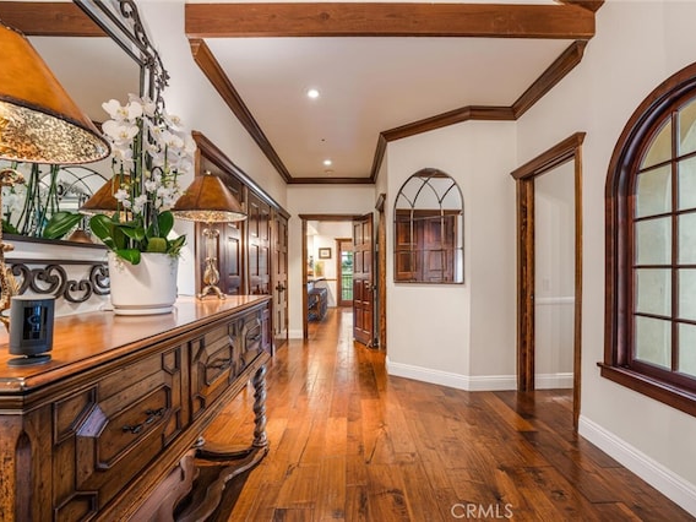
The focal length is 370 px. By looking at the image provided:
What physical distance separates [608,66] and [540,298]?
2.04 metres

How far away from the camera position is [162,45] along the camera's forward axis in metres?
2.06

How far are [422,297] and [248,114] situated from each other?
8.25ft

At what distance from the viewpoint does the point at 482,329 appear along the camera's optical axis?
3.47m

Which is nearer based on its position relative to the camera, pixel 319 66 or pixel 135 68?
pixel 135 68

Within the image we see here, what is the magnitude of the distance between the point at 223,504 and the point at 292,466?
434mm

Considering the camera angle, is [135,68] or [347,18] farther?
[347,18]

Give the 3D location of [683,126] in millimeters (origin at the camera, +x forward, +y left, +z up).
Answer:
(1863, -1740, 697)

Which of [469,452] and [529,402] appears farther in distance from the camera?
[529,402]

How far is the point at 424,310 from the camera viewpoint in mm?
3823

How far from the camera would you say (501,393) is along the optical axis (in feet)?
11.1

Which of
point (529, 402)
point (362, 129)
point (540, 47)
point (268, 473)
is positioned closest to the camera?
point (268, 473)

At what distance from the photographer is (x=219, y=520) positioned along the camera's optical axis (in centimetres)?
172

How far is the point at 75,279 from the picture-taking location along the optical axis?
4.55 feet

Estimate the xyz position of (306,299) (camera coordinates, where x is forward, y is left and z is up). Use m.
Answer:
(6.25, 0.69, -0.65)

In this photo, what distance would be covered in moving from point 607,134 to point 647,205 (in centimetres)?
52

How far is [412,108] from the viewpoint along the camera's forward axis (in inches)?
137

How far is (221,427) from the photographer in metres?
2.71

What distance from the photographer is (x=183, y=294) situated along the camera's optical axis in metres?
2.31

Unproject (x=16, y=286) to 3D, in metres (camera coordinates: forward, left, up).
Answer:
(0.88, 0.78, -0.06)

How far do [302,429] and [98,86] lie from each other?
2321mm

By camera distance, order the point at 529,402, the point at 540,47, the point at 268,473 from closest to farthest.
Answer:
1. the point at 268,473
2. the point at 540,47
3. the point at 529,402

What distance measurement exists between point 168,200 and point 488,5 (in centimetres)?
232
